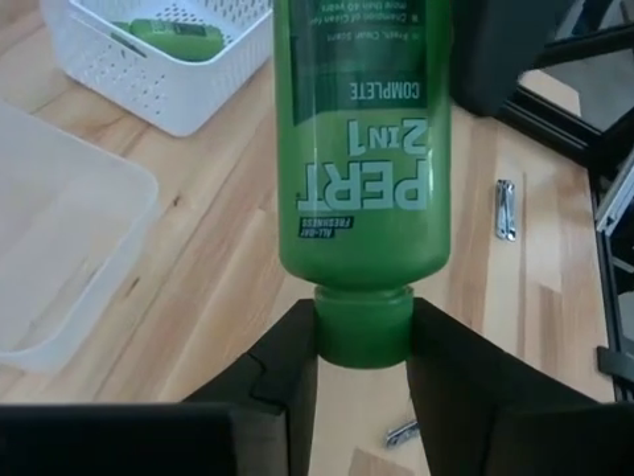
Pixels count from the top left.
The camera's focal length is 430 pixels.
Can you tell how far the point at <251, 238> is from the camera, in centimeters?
Estimated at 34 cm.
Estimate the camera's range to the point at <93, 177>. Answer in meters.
0.32 m, roughly.
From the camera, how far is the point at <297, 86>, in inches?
It's about 3 in away.
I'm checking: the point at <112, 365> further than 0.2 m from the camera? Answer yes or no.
Yes
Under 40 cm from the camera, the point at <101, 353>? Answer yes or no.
Yes
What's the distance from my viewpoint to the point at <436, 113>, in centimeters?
I'd estimate 8 cm.
